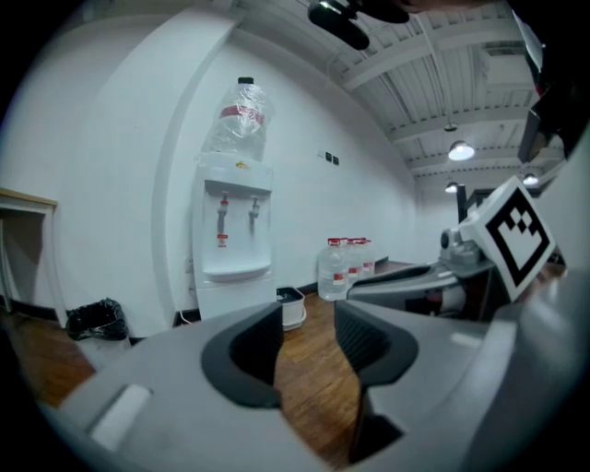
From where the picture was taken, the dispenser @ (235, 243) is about 0.46 m away.
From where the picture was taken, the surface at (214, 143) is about 0.43 m away.
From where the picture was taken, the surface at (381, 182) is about 2.13 m away.
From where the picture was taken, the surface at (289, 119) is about 1.04 m away.
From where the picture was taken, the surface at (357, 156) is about 1.68 m away.
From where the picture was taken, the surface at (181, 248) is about 0.62 m away.
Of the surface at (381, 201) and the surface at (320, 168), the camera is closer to the surface at (320, 168).
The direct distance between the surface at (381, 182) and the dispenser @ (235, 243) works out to 2.54 m.
